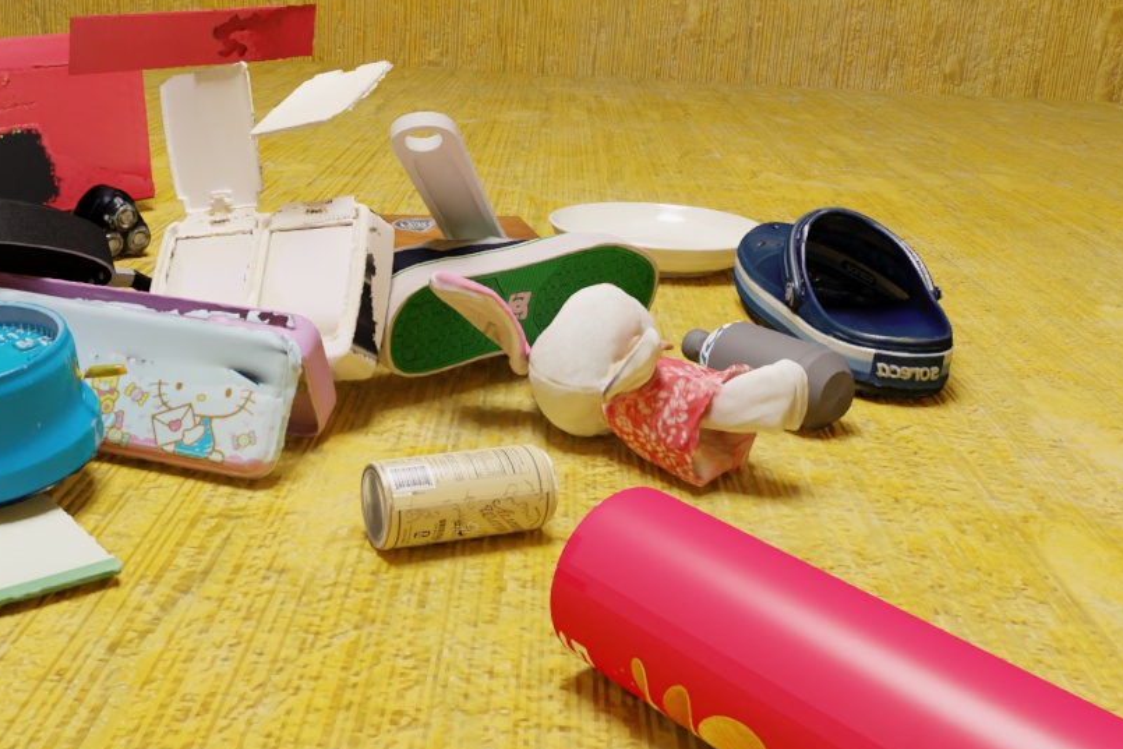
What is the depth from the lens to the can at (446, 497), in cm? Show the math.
Edges: (360, 508), (557, 483)
Actual span parallel to the image plane ≈ 8.7 cm
Apparent span = √((557 - 360)² + (508 - 483)²) = 199 px
Focal length ≈ 1280 px
Distance = focal length × actual span / apparent span = 1280 × 8.7 / 199 = 56.0 cm
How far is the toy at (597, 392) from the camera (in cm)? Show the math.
Edges: (434, 275), (797, 430)
Actual span parallel to the image plane ≈ 20.6 cm
Apparent span = √((797 - 434)² + (430 - 275)²) = 395 px
Distance = focal length × actual span / apparent span = 1280 × 20.6 / 395 = 66.8 cm
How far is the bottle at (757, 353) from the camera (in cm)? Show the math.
Edges: (692, 329), (839, 419)
Actual span parallel to the image plane ≈ 9.9 cm
Apparent span = √((839 - 692)² + (419 - 329)²) = 172 px
Distance = focal length × actual span / apparent span = 1280 × 9.9 / 172 = 73.7 cm
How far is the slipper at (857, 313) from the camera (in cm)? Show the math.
Edges: (743, 236), (949, 373)
Actual span parallel to the image plane ≈ 16.6 cm
Apparent span = √((949 - 743)² + (373 - 236)²) = 247 px
Distance = focal length × actual span / apparent span = 1280 × 16.6 / 247 = 86.0 cm
